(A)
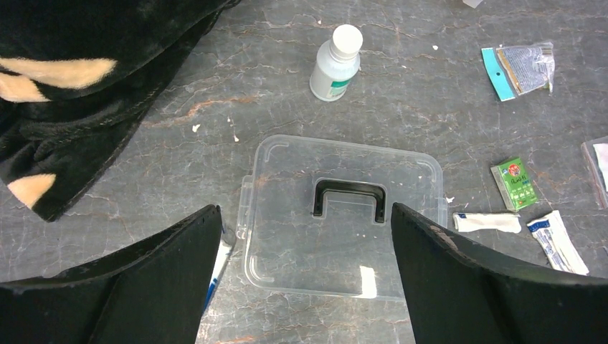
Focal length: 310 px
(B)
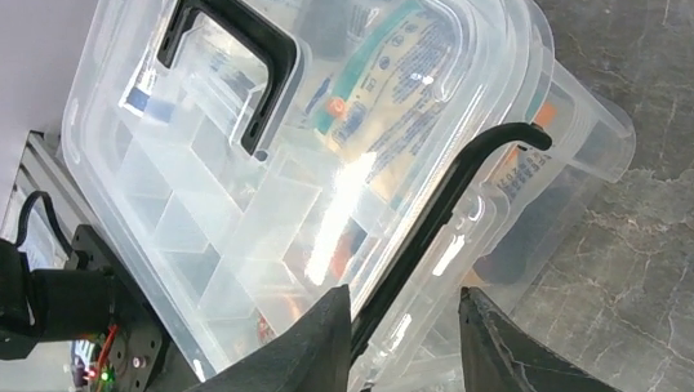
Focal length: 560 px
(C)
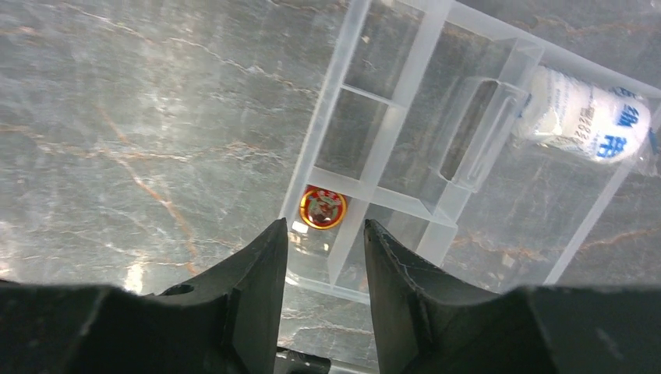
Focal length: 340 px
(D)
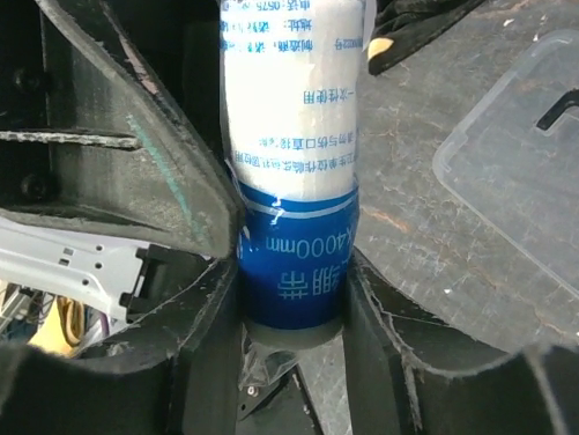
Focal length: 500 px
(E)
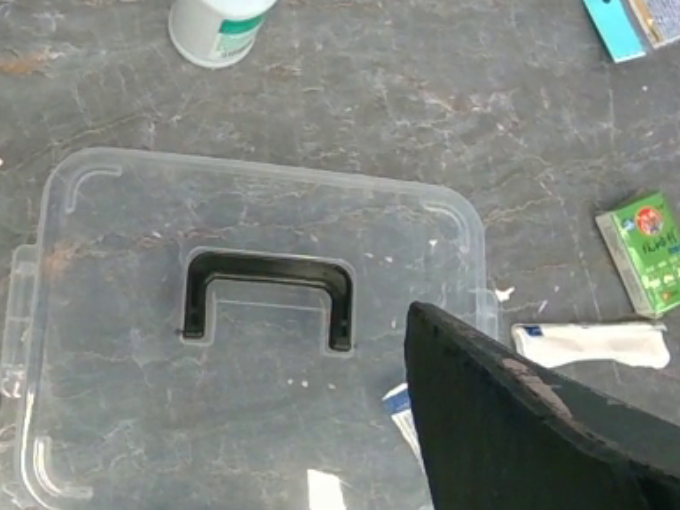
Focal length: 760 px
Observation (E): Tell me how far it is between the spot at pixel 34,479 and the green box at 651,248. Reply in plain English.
It comes to 0.330 m.

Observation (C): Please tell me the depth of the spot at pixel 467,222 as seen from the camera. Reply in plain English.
Approximately 0.198 m.

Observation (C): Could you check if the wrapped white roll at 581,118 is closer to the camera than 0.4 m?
yep

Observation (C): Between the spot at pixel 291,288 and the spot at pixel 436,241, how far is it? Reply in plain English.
I get 0.092 m.

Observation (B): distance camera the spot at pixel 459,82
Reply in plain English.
Looks like 0.150 m.

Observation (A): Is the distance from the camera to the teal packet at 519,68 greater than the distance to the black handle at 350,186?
yep

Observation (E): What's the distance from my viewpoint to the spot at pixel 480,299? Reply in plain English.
Around 0.401 m.

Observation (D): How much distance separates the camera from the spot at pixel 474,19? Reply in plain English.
Its depth is about 0.534 m.

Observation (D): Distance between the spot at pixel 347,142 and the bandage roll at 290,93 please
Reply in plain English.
Best guess: 0.018 m.

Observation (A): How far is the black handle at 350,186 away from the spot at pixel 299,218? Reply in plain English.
Best guess: 0.069 m.

